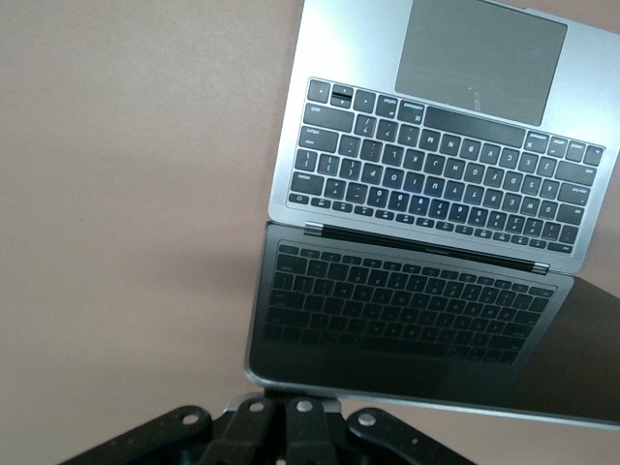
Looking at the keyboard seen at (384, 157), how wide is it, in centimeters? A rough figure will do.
10

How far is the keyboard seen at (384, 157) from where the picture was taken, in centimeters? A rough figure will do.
31

